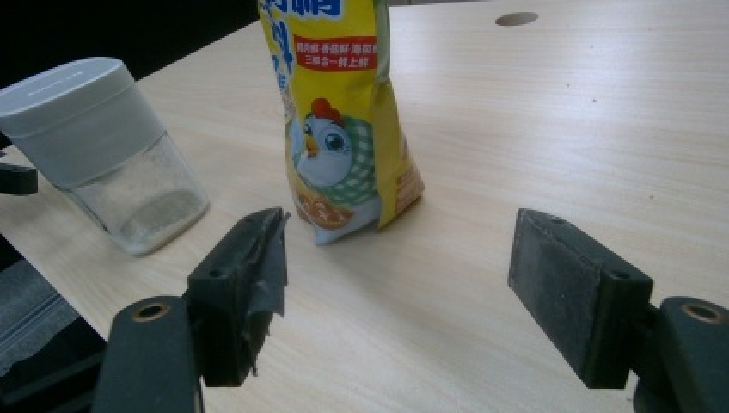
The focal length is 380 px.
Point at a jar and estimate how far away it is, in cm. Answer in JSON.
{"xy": [107, 150], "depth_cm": 20.6}
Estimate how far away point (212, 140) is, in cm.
39.3
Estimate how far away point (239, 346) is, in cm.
7.0
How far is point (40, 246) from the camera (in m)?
0.32
